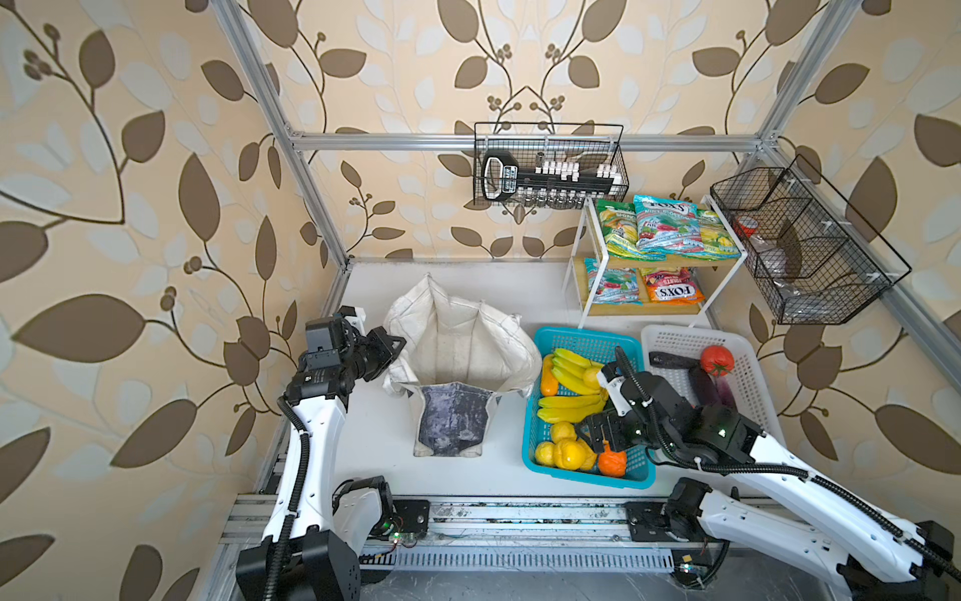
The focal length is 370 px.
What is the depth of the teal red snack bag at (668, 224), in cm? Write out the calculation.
Edge pixels: (636, 224), (700, 224)
Physical span ≈ 13.6 cm
Span in pixels = 700 - 636 = 64 px
Depth = focal length · physical span / span in pixels = 370 · 13.6 / 64 = 78.6 cm
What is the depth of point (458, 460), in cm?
84.0
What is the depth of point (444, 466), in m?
0.835
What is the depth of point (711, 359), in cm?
90.1
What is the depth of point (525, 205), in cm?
90.4
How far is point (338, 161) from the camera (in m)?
1.000
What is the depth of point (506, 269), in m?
1.227
